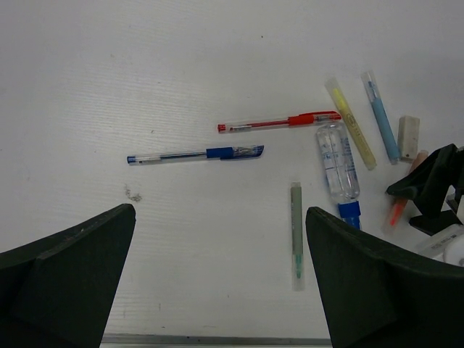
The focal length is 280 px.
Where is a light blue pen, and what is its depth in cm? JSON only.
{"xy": [367, 77], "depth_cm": 35.8}
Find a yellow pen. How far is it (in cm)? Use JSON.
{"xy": [332, 86], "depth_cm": 34.9}
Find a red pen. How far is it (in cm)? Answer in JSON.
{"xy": [324, 116], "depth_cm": 33.7}
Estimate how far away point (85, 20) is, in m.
0.312
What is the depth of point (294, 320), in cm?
31.2
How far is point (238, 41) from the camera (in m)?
0.337
